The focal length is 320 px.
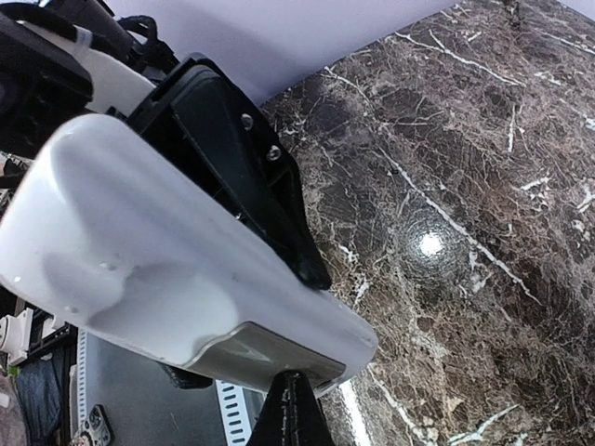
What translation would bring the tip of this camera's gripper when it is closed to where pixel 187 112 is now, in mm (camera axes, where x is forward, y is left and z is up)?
(7, 35, 90)

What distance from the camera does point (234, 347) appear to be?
0.075 m

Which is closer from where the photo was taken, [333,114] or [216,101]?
[216,101]

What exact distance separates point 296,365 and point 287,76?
61.5cm

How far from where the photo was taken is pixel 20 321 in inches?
25.26

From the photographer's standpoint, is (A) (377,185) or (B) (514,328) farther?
(A) (377,185)

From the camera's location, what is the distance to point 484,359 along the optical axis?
0.239 meters

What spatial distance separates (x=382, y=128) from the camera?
0.427m

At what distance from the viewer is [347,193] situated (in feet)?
1.324

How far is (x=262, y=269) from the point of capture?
0.076 metres

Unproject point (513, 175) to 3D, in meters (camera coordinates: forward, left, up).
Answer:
(0.302, -0.259, 0.056)

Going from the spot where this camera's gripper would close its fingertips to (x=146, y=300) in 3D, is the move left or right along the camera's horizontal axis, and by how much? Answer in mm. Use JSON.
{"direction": "left", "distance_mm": 29}

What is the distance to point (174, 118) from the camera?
105mm

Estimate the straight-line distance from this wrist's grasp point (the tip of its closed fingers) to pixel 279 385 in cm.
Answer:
1.4

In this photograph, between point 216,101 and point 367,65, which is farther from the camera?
point 367,65

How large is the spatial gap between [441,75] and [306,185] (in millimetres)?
278

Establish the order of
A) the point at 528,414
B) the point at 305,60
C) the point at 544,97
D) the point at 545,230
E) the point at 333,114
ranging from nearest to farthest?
the point at 528,414, the point at 545,230, the point at 544,97, the point at 333,114, the point at 305,60

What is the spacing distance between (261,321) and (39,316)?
90.9 cm

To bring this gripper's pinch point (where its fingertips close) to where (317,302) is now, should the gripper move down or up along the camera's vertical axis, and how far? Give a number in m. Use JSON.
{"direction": "up", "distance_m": 0.028}

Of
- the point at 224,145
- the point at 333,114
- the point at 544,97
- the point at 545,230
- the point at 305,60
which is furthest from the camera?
the point at 305,60

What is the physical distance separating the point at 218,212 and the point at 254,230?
2.4cm

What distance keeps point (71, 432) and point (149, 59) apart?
0.666 m

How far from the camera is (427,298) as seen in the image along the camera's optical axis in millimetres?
294

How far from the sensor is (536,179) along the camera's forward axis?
0.932ft

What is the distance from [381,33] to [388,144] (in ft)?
1.081

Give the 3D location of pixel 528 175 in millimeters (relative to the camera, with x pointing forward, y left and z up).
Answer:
(292, -275, 56)

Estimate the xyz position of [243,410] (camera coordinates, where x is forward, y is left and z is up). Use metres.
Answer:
(0.323, 0.053, -0.216)
